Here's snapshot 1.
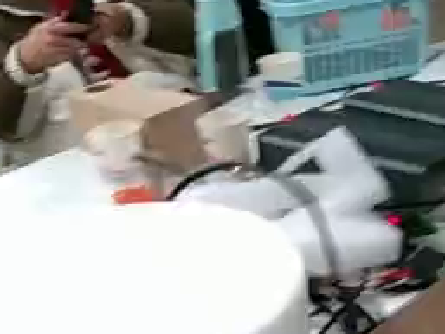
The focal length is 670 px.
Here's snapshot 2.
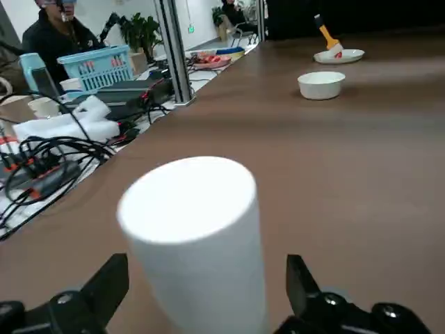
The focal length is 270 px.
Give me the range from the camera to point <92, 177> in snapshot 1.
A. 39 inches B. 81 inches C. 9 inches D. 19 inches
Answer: A
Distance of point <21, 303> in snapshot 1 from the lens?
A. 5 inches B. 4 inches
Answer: B
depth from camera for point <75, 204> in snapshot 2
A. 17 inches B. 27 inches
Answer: A
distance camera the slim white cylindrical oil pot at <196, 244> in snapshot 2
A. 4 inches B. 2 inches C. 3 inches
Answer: A
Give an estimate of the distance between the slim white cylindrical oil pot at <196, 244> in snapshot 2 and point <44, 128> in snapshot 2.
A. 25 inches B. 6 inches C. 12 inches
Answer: A
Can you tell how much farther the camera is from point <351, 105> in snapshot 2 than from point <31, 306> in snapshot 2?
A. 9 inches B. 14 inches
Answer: B
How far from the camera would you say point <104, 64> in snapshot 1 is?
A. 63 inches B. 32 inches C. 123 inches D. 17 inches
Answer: A
